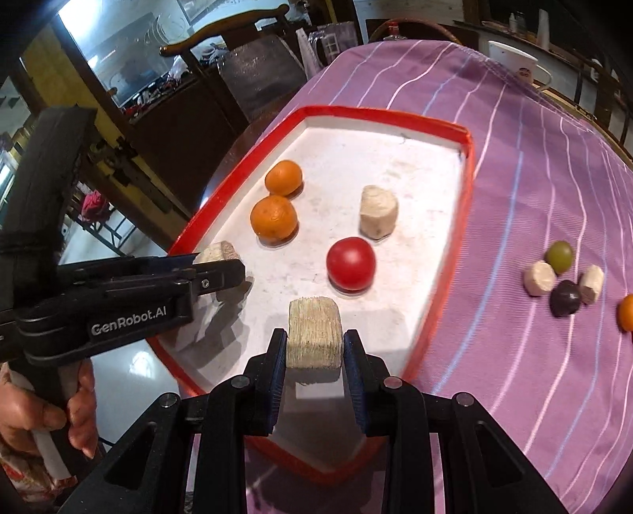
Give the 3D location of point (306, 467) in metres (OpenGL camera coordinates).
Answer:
(-0.003, -0.102, -0.096)

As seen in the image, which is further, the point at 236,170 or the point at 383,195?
the point at 236,170

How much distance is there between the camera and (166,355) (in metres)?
0.152

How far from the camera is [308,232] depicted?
191 mm

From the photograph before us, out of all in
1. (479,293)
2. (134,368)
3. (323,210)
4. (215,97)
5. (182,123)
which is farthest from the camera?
(134,368)

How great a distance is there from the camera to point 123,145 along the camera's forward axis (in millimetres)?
716

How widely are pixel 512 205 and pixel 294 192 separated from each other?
0.203 metres

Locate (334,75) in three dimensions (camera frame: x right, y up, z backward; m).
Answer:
(0.033, 0.300, -0.278)

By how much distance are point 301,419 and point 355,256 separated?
0.106 metres

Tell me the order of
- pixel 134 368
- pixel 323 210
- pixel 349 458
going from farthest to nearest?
pixel 134 368 → pixel 323 210 → pixel 349 458

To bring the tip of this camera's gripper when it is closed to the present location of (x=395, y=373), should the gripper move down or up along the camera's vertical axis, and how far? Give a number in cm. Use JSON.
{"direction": "down", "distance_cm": 2.3}

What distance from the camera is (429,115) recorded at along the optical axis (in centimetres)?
22.0

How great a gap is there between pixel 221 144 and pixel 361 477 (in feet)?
4.046

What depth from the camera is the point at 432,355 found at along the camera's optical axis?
12.7 cm

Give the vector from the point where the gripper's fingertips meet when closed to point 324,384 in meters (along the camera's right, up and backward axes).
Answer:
(0.006, -0.032, -0.007)

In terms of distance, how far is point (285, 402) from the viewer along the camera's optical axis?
5.39 inches

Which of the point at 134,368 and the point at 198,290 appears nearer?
the point at 198,290

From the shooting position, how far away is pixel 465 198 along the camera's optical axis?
137 mm

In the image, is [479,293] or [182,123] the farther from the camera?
[182,123]

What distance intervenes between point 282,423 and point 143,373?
4.346 feet

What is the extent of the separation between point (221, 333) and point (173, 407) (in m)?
0.112

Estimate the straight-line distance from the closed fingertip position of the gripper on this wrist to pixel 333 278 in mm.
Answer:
41

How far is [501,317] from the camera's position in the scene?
122 millimetres

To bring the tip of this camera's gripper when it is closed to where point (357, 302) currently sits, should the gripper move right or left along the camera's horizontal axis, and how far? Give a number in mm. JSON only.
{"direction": "right", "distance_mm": 28}

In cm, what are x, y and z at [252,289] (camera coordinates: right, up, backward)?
(-4.6, -1.3, -18.1)

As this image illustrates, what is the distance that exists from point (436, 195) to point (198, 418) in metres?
0.213

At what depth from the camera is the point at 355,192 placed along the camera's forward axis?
0.199 metres
